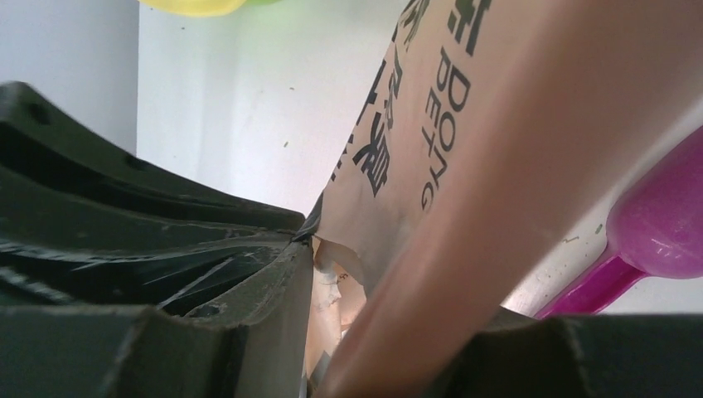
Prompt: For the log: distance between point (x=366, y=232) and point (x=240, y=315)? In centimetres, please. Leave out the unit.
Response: 5.3

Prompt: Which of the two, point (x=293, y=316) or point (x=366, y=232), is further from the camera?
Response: point (x=366, y=232)

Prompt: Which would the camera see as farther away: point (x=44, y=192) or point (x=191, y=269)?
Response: point (x=191, y=269)

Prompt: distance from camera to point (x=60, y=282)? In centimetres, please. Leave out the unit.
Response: 10.8

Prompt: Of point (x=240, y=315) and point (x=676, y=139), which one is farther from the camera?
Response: point (x=676, y=139)

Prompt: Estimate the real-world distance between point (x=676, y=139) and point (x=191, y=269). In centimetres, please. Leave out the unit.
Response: 27.8

